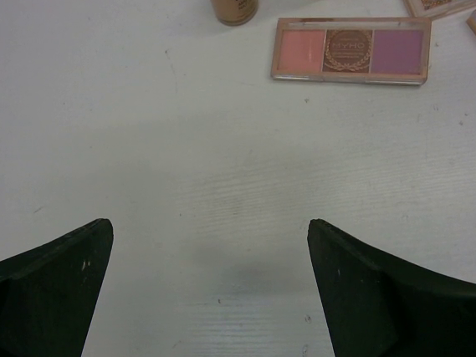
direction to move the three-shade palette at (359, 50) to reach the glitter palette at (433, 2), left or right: right
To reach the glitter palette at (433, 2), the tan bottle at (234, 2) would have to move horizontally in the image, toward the right.
